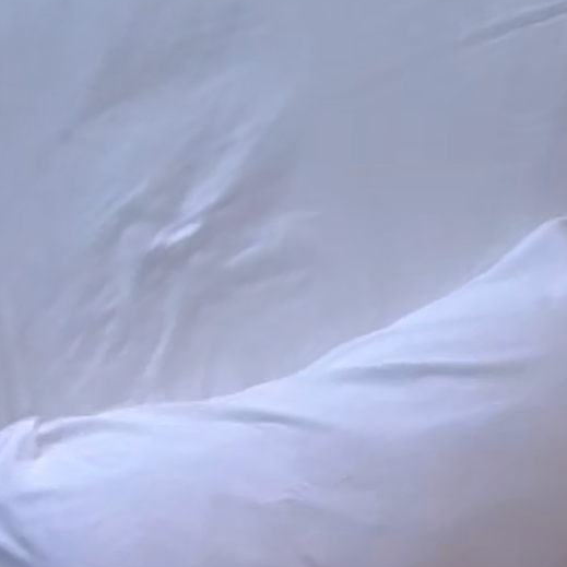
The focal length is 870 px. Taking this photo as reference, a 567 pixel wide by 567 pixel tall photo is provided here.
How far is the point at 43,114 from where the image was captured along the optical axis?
95.3 centimetres

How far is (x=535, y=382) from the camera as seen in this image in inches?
27.40

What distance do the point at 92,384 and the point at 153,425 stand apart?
0.178m

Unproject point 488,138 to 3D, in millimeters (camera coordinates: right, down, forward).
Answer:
(211, -145, 960)

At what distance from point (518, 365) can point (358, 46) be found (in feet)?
1.330

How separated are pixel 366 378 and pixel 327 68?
0.356 m

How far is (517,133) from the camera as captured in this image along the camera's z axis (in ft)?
3.156

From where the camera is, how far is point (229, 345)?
35.50 inches

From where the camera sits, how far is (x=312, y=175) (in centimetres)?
93.9

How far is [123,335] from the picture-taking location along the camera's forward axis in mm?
894

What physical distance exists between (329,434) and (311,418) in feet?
0.083

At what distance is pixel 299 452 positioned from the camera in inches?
25.85

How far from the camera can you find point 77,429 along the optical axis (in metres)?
0.769

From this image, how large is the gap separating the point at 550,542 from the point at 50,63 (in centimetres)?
70.4

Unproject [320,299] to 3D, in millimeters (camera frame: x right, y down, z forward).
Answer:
(38, 20, 929)

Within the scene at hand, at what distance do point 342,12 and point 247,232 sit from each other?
248mm

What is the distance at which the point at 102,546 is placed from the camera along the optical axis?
624 millimetres

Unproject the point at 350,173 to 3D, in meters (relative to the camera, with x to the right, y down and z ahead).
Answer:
(0.068, -0.111, 0.947)
